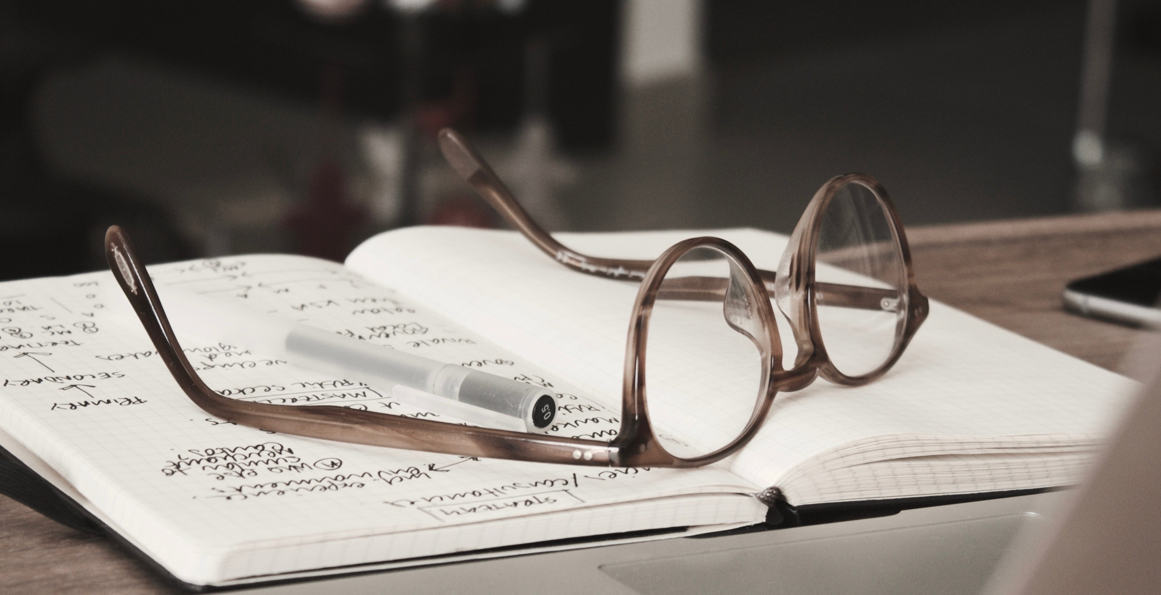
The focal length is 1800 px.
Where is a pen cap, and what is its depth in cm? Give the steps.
Location: (496, 394)
Edge pixels: (434, 377), (555, 412)
Span in the image = sqrt((555 - 434)^2 + (412 - 377)^2) = 126 px
Real span ≈ 2.5 cm
Depth = focal length * real span / span in the image = 1800 * 2.5 / 126 = 35.7 cm
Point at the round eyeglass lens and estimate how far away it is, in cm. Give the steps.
Location: (703, 353)
Edge pixels: (697, 455), (711, 249)
Span in the image = sqrt((711 - 697)^2 + (455 - 249)^2) = 206 px
Real span ≈ 4.3 cm
Depth = focal length * real span / span in the image = 1800 * 4.3 / 206 = 37.6 cm
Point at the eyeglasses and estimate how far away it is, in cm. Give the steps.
Location: (669, 333)
Edge pixels: (181, 385), (924, 304)
Span in the image = sqrt((924 - 181)^2 + (385 - 304)^2) = 747 px
Real span ≈ 15.7 cm
Depth = focal length * real span / span in the image = 1800 * 15.7 / 747 = 37.8 cm
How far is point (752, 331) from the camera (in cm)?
37.0
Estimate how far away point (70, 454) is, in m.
0.331
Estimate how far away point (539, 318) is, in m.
0.412
